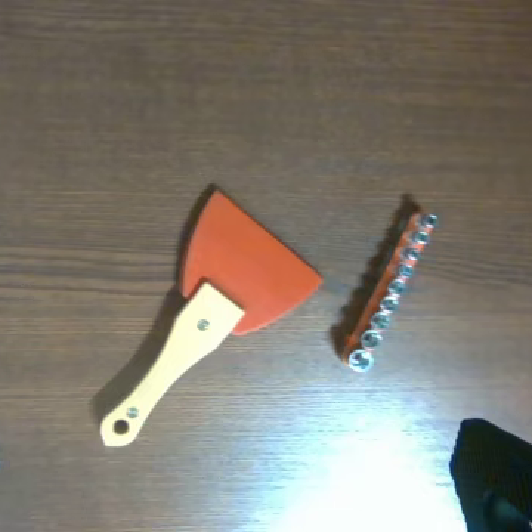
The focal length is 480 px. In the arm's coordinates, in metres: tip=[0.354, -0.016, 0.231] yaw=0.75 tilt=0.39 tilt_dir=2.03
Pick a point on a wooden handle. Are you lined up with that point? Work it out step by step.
Wooden handle: at (209, 318)
Going straight down, the gripper lands at: (180, 296)
Error right in the image ≈ 0.019 m
Error up in the image ≈ -0.013 m
Image right, in the arm's axes = (cos(yaw), sin(yaw)) = (cos(0.75), sin(0.75)) = (0.732, 0.682)
Image up, in the arm's axes = (-sin(yaw), cos(yaw)) = (-0.682, 0.732)
Move = error right × image right + error up × image up = 0.019 × (0.732, 0.682) + (-0.013) × (-0.682, 0.732) = (0.023, 0.003) m
Goal = tip + move = (0.354, -0.016) + (0.023, 0.003) = (0.377, -0.013) m
Distance to move = √(0.023² + 0.003²) = 0.023 m
Lined up (within 0.02 m)? 0.023 ≥ 0.02, so no
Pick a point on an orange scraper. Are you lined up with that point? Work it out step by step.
Orange scraper: at (247, 280)
Going straight down, the gripper lands at: (180, 296)
Error right in the image ≈ 0.046 m
Error up in the image ≈ 0.011 m
Image right, in the arm's axes = (cos(yaw), sin(yaw)) = (cos(0.75), sin(0.75)) = (0.732, 0.682)
Image up, in the arm's axes = (-sin(yaw), cos(yaw)) = (-0.682, 0.732)
Move = error right × image right + error up × image up = 0.046 × (0.732, 0.682) + 0.011 × (-0.682, 0.732) = (0.026, 0.039) m
Goal = tip + move = (0.354, -0.016) + (0.026, 0.039) = (0.380, 0.023) m
Distance to move = √(0.026² + 0.039²) = 0.047 m
Lined up (within 0.02 m)? 0.047 ≥ 0.02, so no
